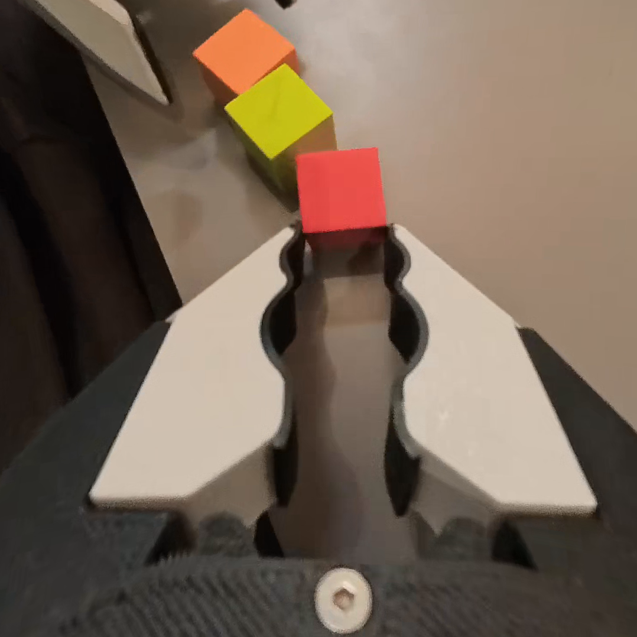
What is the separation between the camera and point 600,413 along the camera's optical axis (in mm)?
75

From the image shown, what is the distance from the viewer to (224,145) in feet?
0.58

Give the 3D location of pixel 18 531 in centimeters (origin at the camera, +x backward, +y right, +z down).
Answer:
(-6.5, -3.7, 2.6)

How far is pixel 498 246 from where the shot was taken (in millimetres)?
158

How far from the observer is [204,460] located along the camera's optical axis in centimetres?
7.2

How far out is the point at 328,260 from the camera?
0.16 meters

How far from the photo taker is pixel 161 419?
0.08 metres

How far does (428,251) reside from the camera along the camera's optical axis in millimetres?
115

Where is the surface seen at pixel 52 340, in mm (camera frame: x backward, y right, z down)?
(-196, -104, 7)

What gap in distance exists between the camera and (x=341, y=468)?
6.00 inches

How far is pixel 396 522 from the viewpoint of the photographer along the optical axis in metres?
0.15

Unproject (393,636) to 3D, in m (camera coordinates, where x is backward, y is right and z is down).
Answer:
(-0.050, 0.008, 0.031)
